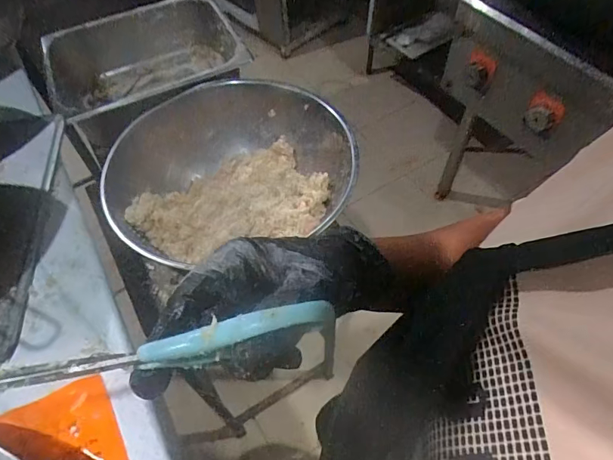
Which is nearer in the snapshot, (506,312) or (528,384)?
(528,384)

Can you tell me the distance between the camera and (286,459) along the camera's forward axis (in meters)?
1.13

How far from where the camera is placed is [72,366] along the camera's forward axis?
19.4 centimetres

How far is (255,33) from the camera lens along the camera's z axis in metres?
2.07

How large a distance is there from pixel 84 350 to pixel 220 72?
1.486ft

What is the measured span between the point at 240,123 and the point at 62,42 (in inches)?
14.15

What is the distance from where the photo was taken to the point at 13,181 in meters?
0.49

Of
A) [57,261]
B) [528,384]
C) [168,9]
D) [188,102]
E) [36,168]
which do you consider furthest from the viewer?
[168,9]

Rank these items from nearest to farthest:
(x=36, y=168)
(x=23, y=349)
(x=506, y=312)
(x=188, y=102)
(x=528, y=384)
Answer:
(x=528, y=384), (x=506, y=312), (x=23, y=349), (x=36, y=168), (x=188, y=102)

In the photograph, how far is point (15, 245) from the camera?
16.80 inches

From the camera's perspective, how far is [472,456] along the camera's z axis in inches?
7.63

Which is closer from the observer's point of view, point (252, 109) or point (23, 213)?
point (23, 213)

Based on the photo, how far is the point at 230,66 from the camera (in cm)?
66.7

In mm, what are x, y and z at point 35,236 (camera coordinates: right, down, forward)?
(-282, 7, 439)

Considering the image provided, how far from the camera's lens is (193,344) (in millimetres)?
209

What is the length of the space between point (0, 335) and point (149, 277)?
21.3 centimetres

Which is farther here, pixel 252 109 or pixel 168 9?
pixel 168 9

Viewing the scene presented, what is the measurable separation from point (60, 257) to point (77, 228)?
0.129 feet

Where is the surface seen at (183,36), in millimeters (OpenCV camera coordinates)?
(-236, -371, 805)

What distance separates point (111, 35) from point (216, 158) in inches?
13.05

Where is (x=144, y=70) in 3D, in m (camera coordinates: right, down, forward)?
(-0.314, -0.309, 0.815)

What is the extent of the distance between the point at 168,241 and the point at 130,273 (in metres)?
0.10

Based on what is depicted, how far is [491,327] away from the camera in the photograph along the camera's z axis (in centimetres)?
21.9
